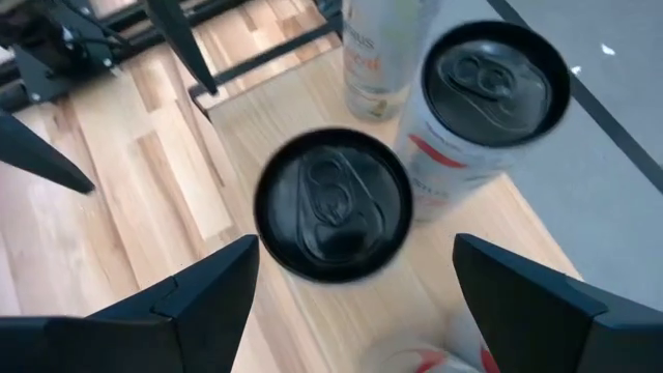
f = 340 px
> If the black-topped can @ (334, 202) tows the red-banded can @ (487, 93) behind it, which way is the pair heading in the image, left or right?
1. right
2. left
2. left
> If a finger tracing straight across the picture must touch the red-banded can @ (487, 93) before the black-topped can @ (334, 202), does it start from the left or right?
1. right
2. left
1. right
